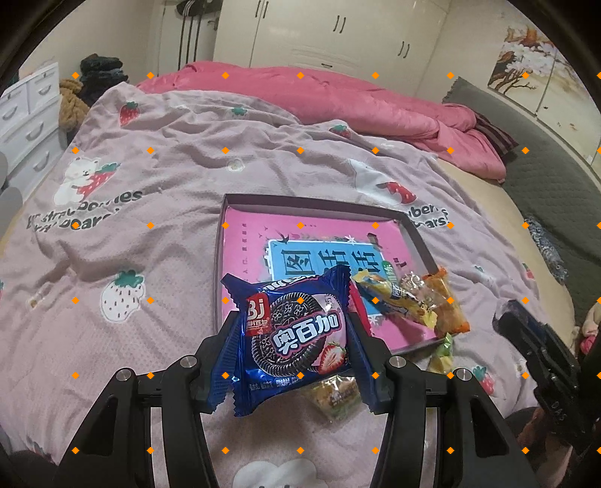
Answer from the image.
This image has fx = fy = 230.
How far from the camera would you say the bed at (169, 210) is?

About 27.6 cm.

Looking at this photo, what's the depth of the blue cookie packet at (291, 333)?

It's roughly 10.2 cm from the lens.

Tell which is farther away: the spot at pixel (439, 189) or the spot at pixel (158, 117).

The farther one is the spot at pixel (439, 189).

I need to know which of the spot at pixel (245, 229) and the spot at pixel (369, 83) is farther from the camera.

The spot at pixel (369, 83), by depth.

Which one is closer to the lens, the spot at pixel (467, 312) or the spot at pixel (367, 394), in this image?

The spot at pixel (367, 394) is closer to the camera.

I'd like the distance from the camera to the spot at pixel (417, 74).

The camera is 188.6 cm from the spot at pixel (417, 74).

